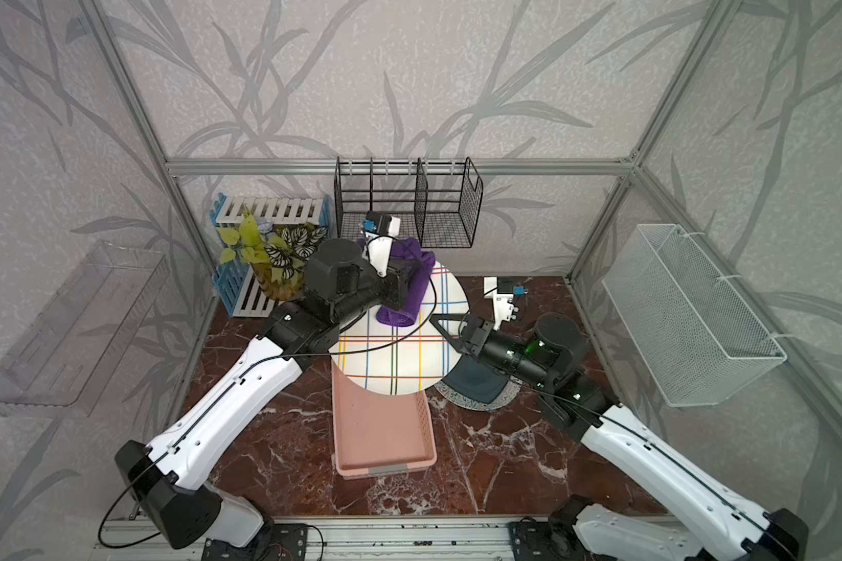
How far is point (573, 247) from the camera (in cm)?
118.7
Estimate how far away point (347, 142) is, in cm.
93.7
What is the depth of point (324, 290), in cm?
47.4
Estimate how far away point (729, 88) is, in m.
0.727
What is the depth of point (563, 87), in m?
0.847
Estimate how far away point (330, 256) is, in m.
0.472
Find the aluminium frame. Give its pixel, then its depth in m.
(404, 165), 0.938 m
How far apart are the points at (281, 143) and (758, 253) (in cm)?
100.9
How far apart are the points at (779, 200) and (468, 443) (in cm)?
73.2
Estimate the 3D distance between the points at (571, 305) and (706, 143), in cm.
51.6
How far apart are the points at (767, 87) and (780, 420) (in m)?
0.577
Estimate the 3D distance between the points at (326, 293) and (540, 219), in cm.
88.0
